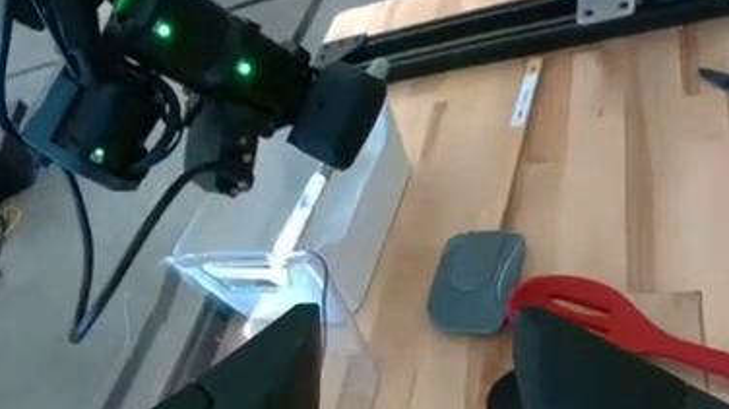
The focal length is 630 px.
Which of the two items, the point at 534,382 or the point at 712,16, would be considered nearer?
the point at 534,382

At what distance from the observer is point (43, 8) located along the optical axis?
33.0cm

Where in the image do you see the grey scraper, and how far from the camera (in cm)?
[475, 278], 44.6 cm

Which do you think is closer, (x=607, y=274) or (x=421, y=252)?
(x=607, y=274)

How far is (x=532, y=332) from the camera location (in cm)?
9.6

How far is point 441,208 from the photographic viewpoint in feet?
1.712

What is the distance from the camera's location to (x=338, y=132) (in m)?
0.392

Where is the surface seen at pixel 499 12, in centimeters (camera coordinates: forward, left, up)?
(65.2, -13.9, 19.8)

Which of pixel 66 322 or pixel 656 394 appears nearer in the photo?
pixel 656 394

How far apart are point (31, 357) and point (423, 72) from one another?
195.3 cm

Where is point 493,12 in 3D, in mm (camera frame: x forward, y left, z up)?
(656, -134, 199)

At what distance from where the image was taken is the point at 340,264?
1.502ft

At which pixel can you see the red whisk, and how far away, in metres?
(708, 359), 0.341 metres

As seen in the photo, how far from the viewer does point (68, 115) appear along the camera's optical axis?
0.367 metres

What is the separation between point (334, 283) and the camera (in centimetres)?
45.2

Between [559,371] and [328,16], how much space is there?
9.387 feet

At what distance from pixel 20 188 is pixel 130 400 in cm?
161.7

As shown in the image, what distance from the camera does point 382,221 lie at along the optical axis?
518mm

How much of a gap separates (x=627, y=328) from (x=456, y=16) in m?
0.421

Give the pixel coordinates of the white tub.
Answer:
(316, 235)
